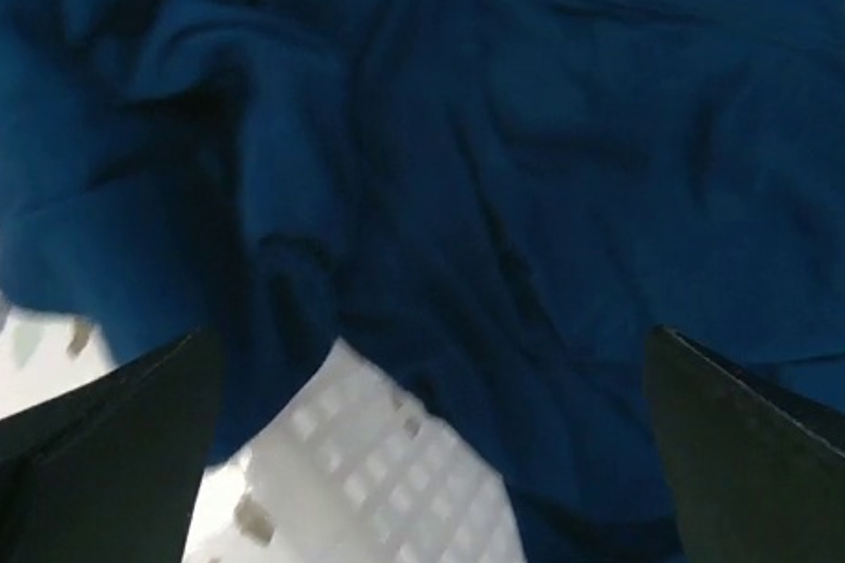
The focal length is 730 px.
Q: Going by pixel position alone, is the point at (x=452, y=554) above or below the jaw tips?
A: In the image, the point at (x=452, y=554) is below the jaw tips.
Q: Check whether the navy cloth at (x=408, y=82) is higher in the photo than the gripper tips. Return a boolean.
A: True.
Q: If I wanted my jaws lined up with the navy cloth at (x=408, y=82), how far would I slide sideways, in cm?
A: 0.8 centimetres left, approximately.
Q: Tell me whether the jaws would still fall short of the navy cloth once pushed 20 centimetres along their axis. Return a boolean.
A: false
